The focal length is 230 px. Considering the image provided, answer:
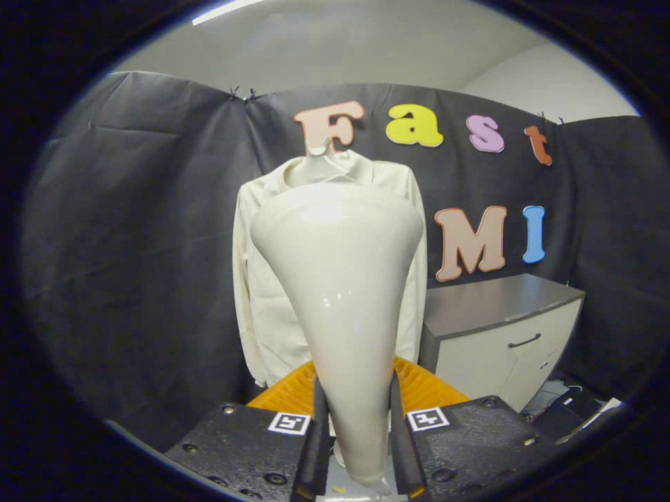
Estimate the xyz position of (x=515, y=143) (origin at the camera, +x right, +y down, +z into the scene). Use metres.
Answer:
(0.675, -0.496, 0.578)

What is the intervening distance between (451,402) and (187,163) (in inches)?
31.62

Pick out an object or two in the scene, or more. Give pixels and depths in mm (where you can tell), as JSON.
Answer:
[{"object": "white cabinet", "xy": [500, 335], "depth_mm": 289}, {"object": "cream garment steamer", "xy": [343, 279]}, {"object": "hanger", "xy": [319, 148]}]

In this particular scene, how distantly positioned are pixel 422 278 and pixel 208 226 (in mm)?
586

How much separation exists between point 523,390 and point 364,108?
1.01 metres

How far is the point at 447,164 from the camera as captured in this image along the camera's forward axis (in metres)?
0.62

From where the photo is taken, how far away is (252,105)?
0.63m

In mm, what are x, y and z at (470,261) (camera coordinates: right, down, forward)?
(454, 38, 673)

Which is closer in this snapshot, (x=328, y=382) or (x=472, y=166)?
(x=328, y=382)

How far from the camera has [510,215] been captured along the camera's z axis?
633mm

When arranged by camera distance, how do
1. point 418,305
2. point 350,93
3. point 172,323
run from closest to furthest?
point 418,305
point 172,323
point 350,93

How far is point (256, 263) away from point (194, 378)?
1.795 feet

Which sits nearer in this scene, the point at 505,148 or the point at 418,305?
the point at 418,305

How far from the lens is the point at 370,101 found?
1.976 feet

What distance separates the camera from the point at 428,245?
675 mm

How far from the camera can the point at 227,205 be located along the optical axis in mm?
633

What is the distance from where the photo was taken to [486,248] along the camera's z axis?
0.66 metres

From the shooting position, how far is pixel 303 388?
0.09m
